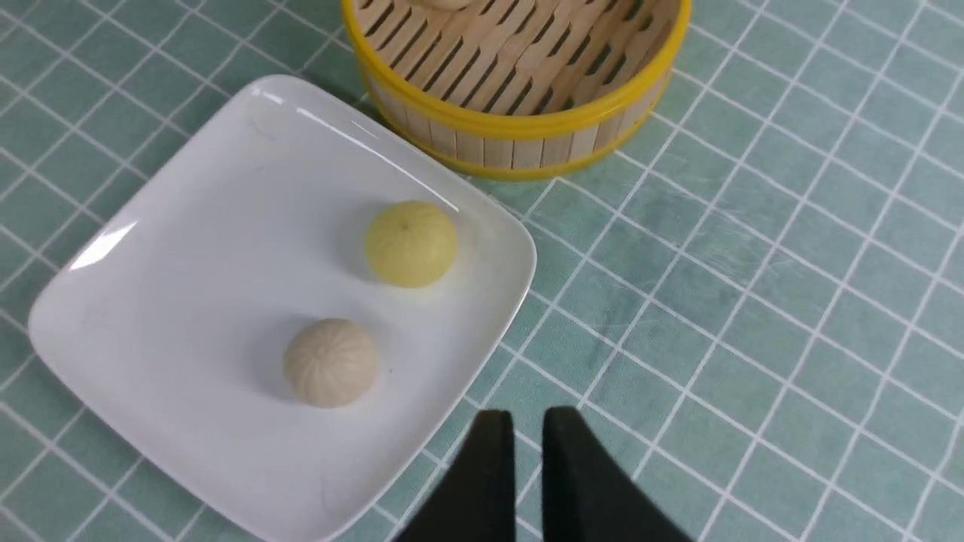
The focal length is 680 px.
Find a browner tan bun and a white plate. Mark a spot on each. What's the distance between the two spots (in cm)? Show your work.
Browner tan bun: at (330, 362), depth ≈ 37.7 cm
White plate: at (188, 263), depth ≈ 44.7 cm
Gap across the image ≈ 12.3 cm
Depth gap = 44.7 − 37.7 = 7.0 cm
Distance = √(gap across the image² + depth gap²) = √(12.3² + 7.0²) = 14.2 cm
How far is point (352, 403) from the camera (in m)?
0.41
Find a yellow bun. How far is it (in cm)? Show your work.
Pixel: (410, 242)
Edge pixels: (364, 244), (457, 244)
Apparent span = 457 − 364 = 93 px
Physical span ≈ 5.6 cm
Distance from the camera = focal length × physical span ÷ apparent span = 680 × 5.6 ÷ 93 = 40.9 cm
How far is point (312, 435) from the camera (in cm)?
40.6
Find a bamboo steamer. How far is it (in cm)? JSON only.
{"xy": [513, 125], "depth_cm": 40.8}
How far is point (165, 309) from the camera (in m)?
0.44
